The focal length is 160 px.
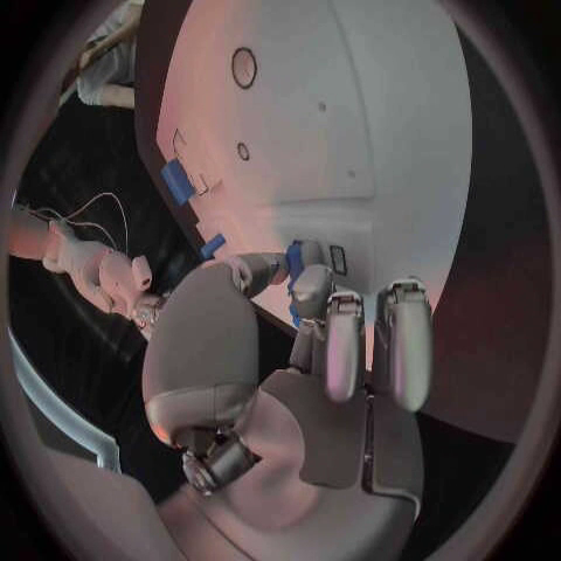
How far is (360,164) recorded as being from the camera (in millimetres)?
67

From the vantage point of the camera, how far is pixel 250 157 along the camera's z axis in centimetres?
10.7

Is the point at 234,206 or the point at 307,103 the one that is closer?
the point at 307,103

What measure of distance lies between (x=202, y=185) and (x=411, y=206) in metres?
0.19

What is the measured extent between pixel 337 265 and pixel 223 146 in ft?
0.43

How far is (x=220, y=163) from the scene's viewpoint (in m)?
0.14

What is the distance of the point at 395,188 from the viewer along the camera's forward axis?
6.5 cm

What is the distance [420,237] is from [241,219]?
0.17 meters

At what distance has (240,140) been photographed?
10.2 cm

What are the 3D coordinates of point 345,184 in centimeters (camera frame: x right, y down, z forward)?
(3.4, -4.3, 7.8)

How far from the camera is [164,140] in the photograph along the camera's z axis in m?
0.18

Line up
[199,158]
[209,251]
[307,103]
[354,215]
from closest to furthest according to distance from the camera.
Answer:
[307,103]
[354,215]
[199,158]
[209,251]

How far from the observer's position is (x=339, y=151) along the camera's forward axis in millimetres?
69

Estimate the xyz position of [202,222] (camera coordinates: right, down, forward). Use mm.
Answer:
(-161, -92, 284)

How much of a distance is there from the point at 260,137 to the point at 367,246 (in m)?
0.09

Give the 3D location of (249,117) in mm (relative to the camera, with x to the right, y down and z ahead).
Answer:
(-23, -88, 84)

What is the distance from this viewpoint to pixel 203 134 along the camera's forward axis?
0.12m

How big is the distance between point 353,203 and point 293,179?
0.04 meters

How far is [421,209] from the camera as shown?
61 mm

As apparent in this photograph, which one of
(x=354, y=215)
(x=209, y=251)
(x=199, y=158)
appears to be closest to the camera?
(x=354, y=215)

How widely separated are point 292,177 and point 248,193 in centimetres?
5.6

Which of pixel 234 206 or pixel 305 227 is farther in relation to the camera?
pixel 234 206

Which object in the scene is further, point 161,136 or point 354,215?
point 161,136
